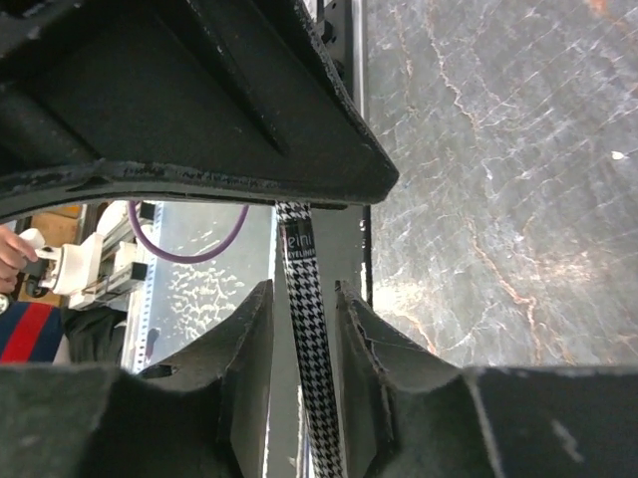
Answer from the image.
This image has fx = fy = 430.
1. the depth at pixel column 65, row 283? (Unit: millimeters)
Roughly 880mm.
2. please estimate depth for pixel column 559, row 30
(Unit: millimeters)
The camera is 240mm from pixel column 559, row 30.
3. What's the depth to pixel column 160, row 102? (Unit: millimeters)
Looks like 90mm.
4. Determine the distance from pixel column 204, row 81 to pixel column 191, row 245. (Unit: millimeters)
Approximately 509mm.
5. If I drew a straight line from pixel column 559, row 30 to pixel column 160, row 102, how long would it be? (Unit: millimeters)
About 239mm, straight-line.
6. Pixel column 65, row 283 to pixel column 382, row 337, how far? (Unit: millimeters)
It comes to 958mm.
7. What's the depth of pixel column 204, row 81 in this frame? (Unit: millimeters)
Close to 96mm.
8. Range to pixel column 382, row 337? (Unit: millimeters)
94mm from the camera.
